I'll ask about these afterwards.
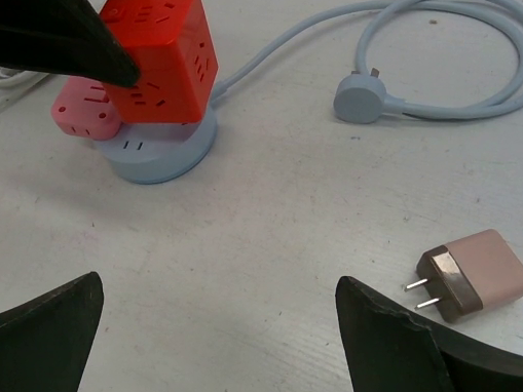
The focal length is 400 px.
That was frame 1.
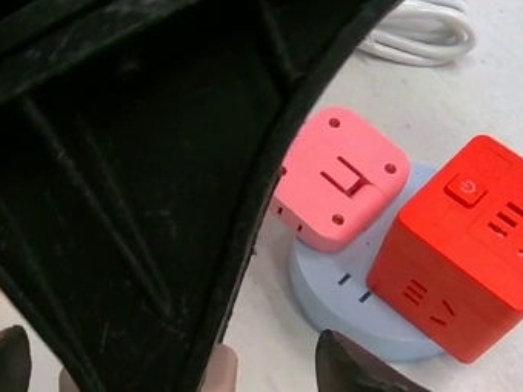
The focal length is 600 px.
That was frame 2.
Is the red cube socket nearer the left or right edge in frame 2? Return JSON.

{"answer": "right"}

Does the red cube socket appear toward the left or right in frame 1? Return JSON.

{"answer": "left"}

